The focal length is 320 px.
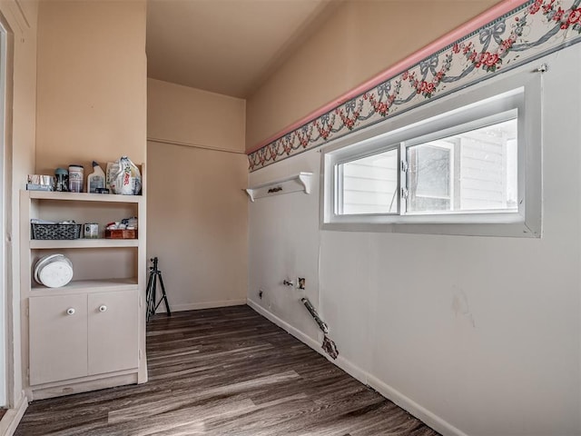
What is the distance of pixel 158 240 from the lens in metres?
3.74

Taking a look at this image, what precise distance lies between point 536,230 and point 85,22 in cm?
293

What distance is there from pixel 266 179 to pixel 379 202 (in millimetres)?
1739

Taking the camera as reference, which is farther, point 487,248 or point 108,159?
point 108,159

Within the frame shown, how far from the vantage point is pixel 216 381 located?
2.17 meters

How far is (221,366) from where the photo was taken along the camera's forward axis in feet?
7.84

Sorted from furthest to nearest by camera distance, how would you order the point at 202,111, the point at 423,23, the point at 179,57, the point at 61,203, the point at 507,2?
the point at 202,111 > the point at 179,57 > the point at 61,203 > the point at 423,23 > the point at 507,2

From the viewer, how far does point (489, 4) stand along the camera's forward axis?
1419mm

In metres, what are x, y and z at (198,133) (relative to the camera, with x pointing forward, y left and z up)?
(3.96, 1.16, 1.07)

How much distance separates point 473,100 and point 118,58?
2.32 m

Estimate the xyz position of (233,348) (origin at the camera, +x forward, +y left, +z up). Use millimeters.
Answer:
(2734, 492, -1130)

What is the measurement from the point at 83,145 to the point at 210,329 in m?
2.02

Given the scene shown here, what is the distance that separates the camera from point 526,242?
1294 millimetres

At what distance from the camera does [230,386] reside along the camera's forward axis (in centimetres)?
210

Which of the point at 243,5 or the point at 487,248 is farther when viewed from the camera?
the point at 243,5

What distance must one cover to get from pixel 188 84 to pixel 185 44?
841 mm

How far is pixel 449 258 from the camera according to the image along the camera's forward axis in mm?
1611

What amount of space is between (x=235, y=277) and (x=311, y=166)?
2049 mm

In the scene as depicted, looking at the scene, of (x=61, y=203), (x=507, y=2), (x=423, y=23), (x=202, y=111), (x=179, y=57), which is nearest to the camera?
(x=507, y=2)

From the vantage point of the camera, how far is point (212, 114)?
4.05m

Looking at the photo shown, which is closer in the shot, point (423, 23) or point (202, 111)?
point (423, 23)

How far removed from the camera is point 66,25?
7.02 ft

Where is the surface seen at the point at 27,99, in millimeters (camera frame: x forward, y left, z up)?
(1929, 1608, 725)
